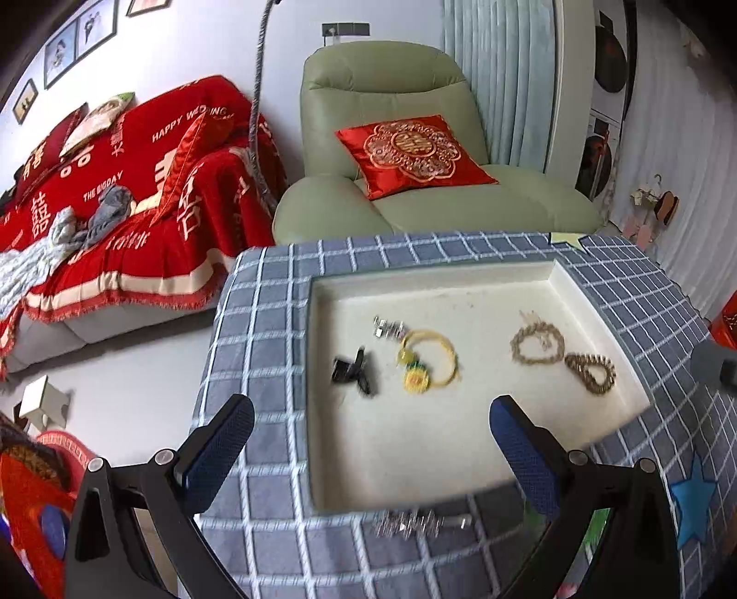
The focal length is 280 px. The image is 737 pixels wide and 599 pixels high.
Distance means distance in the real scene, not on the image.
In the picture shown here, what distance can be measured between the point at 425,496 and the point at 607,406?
188 millimetres

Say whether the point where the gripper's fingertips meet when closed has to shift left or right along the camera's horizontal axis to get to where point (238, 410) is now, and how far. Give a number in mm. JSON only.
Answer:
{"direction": "left", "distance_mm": 50}

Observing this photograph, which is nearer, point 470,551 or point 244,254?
point 470,551

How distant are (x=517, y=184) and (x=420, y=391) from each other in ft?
2.830

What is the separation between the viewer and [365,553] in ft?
0.439

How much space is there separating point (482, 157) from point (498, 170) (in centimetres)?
23.7

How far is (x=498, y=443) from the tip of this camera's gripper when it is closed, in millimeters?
63

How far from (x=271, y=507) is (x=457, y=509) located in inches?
4.98

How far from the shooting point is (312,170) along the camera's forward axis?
966 millimetres

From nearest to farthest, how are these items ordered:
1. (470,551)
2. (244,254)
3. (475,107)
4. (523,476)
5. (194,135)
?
(523,476), (470,551), (244,254), (194,135), (475,107)

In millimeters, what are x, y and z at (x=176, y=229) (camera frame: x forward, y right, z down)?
(650, -560, -246)

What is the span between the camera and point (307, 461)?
0.148 meters

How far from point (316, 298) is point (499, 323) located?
0.598 ft

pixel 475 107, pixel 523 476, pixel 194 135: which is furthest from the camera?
pixel 475 107

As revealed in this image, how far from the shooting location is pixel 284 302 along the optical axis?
0.295m

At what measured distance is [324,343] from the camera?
0.819ft

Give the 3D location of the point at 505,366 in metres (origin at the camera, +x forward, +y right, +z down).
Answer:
(0.226, 0.117, 0.045)

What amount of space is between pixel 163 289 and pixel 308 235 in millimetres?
551

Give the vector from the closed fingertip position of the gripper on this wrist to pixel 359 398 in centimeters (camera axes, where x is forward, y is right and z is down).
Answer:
(8.3, -0.9, 2.9)

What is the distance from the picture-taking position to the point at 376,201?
0.743 meters

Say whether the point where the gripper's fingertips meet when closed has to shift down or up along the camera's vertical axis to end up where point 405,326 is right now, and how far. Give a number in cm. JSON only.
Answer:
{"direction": "up", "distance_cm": 2.4}

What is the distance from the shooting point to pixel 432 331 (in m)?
0.258

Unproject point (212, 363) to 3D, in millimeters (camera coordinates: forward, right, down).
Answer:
(233, -148, 45)

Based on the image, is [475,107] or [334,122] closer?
[334,122]

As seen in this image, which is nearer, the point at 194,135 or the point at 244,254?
the point at 244,254

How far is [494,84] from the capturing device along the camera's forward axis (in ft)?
2.827

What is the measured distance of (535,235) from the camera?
1.297ft
